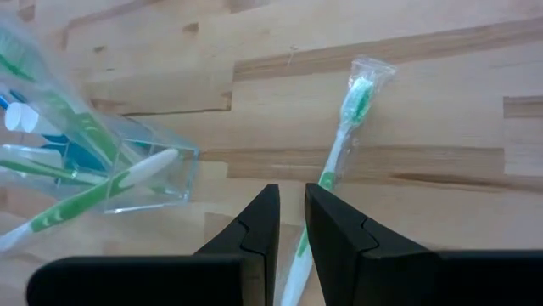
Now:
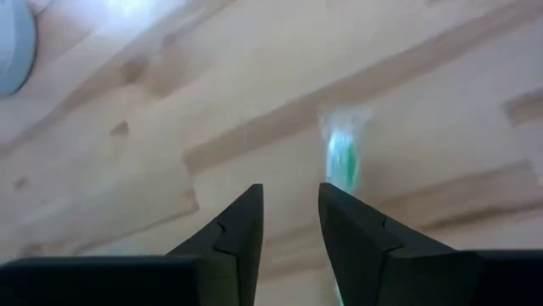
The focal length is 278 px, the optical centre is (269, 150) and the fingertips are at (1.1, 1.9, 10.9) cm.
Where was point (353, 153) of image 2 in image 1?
[366, 97]
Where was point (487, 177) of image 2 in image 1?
[463, 151]
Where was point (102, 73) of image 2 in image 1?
out of view
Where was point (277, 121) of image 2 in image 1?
[318, 58]
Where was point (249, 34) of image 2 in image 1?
out of view
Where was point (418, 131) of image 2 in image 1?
[425, 98]
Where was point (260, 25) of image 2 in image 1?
out of view
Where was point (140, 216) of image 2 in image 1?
[183, 101]
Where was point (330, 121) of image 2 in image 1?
[360, 70]
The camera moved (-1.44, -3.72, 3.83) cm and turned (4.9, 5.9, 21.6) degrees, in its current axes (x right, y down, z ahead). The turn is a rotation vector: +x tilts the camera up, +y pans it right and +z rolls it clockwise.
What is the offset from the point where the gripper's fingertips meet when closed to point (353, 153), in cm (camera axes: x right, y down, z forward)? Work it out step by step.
Match in image 1: (366, 97)
Lens distortion: small
With the camera's turn undone = (366, 97) rotated by (-4.9, -5.9, -21.6) degrees = (314, 97)
Parallax in y = 97 - 153 = -56 px
Pixels from centre = 97 - 150 = -53 px
Depth = (focal length * move down - pixels from centre * move ahead) / parallax = (278 * (-3.72) - (-53) * 3.83) / (-56) = (-1034.16 - (-202.99)) / (-56) = -831.17 / (-56) = 14.8 cm
Right of the camera = (x - centre x) * depth / focal length = (353 - 269) * 14.8 / 278 = 4.5 cm
Down from the camera = (y - centre y) * depth / focal length = (153 - 150) * 14.8 / 278 = 0.2 cm
From the fingertips = (right, down, depth) - fingertips = (4.5, 0.2, 14.8) - (1.1, 1.9, 10.9) = (3.4, -1.7, 3.9) cm
If I closed now, would that point be between the fingertips? no
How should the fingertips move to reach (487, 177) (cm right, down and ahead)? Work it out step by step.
Match in image 1: (463, 151)
Lens distortion: small
With the camera's turn undone = (463, 151) rotated by (-4.9, -5.9, -21.6) degrees = (415, 112)
Parallax in x = 415 - 487 = -72 px
Pixels from centre = 415 - 269 = 146 px
Depth = (focal length * move right - pixels from centre * move ahead) / parallax = (278 * (-1.44) - 146 * 3.83) / (-72) = (-400.32 - 559.18) / (-72) = -959.5 / (-72) = 13.3 cm
Right of the camera ≈ 10.6 cm
Down from the camera ≈ 1.3 cm
From the fingertips = (right, down, depth) - fingertips = (10.6, 1.3, 13.3) - (1.1, 1.9, 10.9) = (9.5, -0.6, 2.4) cm
If I closed now, would that point be between the fingertips? no
